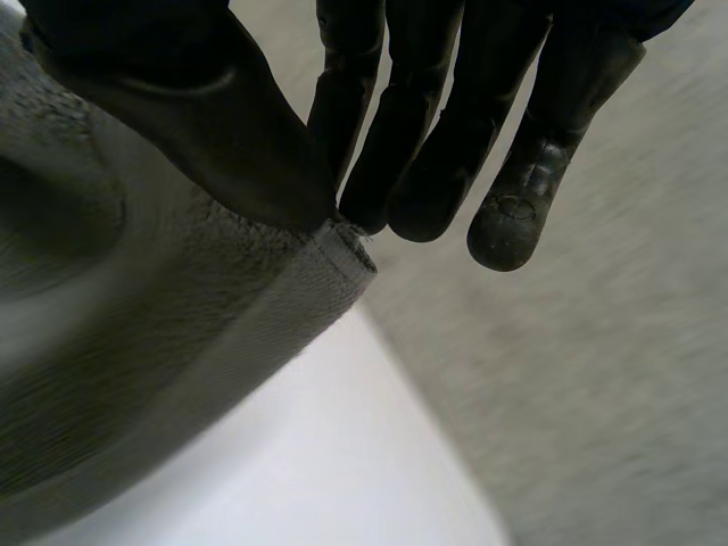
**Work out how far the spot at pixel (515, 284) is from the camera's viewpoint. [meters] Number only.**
0.626

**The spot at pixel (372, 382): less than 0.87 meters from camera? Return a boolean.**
True

